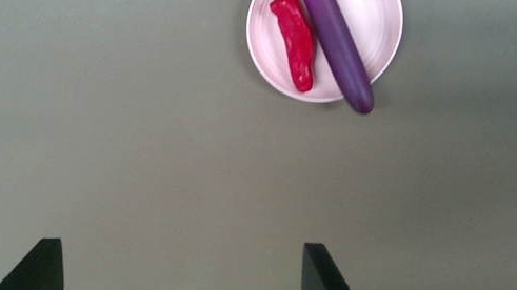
I need the distance between the fingertips and the purple eggplant. Measure in cm. A rough figure will do. Just the number.
=> 41
In the left-right direction, how far is the red chili pepper from the fingers? Measure in cm. A rough figure will do. Just the number. Count right as positive.
=> +12
How far ahead of your fingertips is the red chili pepper, counting only the way the gripper faces? Measure in cm. A rough figure will do. Just the number.
=> 37
What vertical offset, in the gripper frame, lies between the red chili pepper and the gripper's approach axis? Measure in cm. A rough figure will do. Just the number. Count up as positive.
=> +14
